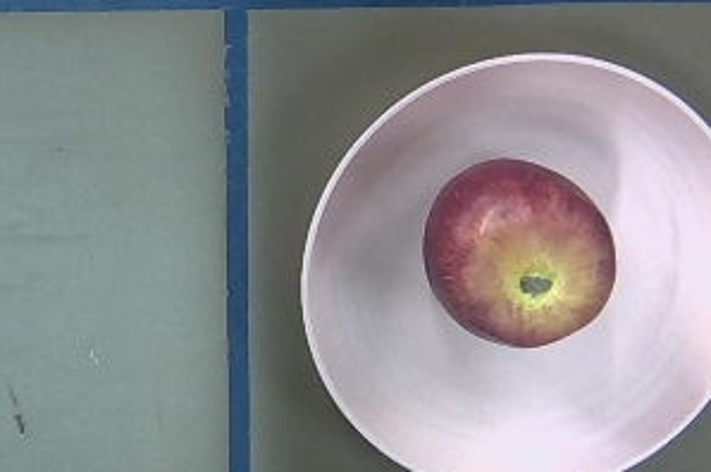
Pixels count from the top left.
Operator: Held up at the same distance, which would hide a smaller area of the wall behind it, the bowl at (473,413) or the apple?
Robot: the apple
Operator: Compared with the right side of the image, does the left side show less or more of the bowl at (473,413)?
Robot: less
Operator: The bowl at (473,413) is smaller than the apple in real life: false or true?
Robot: false
